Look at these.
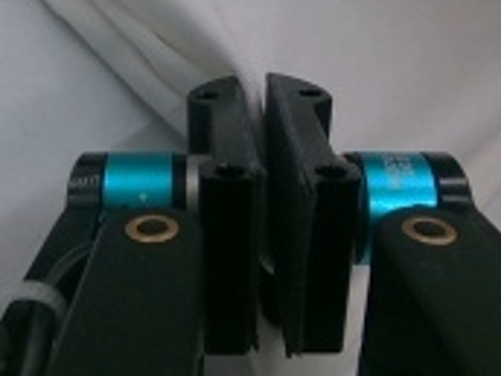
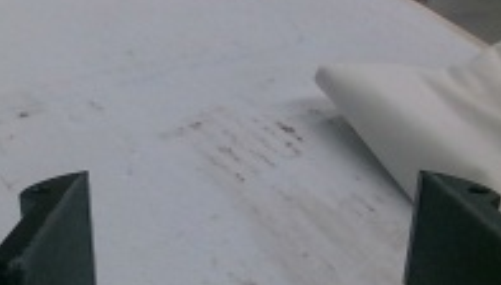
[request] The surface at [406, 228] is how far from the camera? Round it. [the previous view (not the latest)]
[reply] approx. 0.07 meters
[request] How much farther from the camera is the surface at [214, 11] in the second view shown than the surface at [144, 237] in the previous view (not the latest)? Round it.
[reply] 0.30 meters
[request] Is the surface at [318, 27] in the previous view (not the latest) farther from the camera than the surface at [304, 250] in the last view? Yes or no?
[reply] no
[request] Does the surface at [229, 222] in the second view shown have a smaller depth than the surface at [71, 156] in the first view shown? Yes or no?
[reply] no
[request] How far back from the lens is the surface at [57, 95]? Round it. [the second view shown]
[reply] approx. 0.23 meters
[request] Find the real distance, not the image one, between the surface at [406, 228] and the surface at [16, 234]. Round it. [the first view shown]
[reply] approx. 0.06 meters
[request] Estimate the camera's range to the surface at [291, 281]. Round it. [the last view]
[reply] approx. 0.20 meters
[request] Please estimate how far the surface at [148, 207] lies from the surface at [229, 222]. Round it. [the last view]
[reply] approx. 0.03 meters
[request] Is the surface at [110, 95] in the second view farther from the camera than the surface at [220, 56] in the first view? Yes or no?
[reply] yes
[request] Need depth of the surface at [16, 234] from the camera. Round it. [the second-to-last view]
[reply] approx. 0.10 meters
